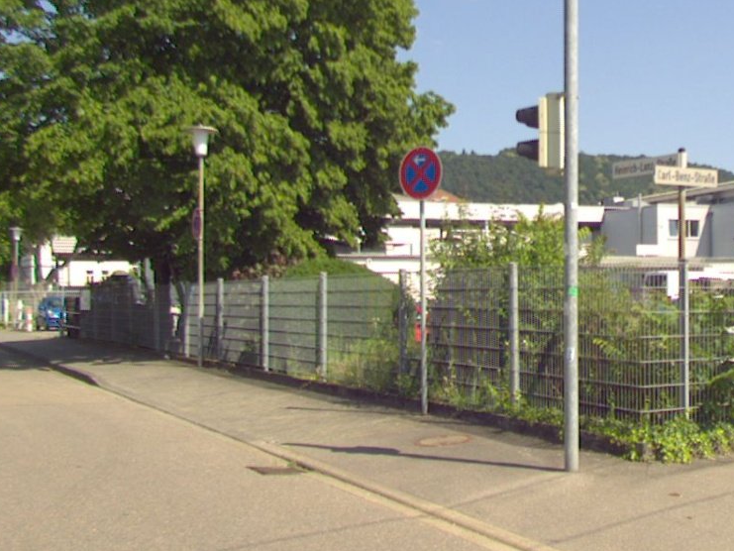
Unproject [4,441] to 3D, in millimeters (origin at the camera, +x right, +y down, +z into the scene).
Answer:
(-3788, 1717, 11035)

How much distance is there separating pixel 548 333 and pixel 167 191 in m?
12.3

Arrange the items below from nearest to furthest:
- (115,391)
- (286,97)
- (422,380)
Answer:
1. (422,380)
2. (115,391)
3. (286,97)

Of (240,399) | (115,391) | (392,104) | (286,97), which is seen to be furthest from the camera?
(286,97)

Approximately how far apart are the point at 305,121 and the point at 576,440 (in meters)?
14.2

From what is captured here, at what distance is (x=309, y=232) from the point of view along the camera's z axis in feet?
77.8

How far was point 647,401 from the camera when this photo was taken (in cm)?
940

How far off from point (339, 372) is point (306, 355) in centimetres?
235

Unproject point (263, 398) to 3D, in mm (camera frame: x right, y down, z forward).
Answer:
(-1445, 1732, 14554)

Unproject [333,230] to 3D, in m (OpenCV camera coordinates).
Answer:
(-0.85, -1.17, 26.96)

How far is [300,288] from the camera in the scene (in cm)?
1657

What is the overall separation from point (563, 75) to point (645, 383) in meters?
3.23

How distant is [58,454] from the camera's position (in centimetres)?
1025

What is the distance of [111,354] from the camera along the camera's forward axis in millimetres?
27177

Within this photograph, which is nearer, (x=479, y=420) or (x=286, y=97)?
(x=479, y=420)

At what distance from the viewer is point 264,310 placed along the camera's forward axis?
16507 millimetres

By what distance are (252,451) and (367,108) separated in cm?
1741

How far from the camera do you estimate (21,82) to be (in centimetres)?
2294

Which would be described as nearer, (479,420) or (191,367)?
(479,420)

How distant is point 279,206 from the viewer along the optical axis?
2076 centimetres

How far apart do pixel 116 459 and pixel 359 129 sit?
608 inches

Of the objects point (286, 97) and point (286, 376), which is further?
point (286, 97)

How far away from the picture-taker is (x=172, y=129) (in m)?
20.5
